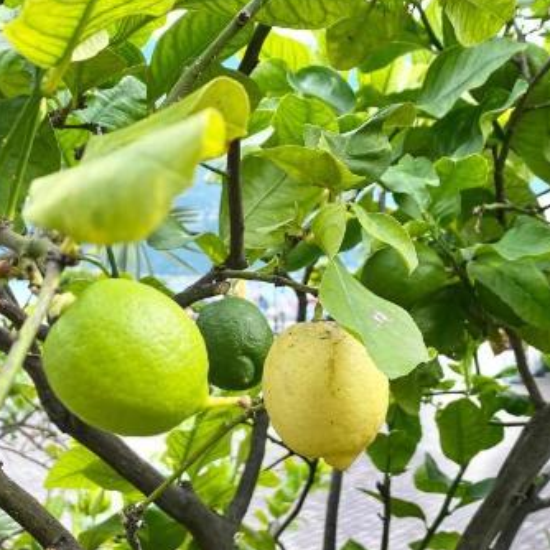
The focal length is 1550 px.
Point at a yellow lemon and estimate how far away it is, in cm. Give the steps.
Position in the image: (323, 392)
Edges: (295, 326), (353, 461)
Size in the image = √((353 − 295)² + (461 − 326)²) = 147 px
Actual size ≈ 7.7 cm
Distance from the camera = focal length × actual size ÷ size in the image = 1550 × 7.7 ÷ 147 = 81.2 cm
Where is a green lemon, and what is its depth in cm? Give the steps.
Position in the image: (127, 359)
Edges: (60, 318), (206, 404)
Size in the image = √((206 − 60)² + (404 − 318)²) = 169 px
Actual size ≈ 6.4 cm
Distance from the camera = focal length × actual size ÷ size in the image = 1550 × 6.4 ÷ 169 = 58.7 cm
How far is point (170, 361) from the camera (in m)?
0.592
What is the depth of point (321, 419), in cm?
81.1
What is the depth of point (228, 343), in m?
0.935
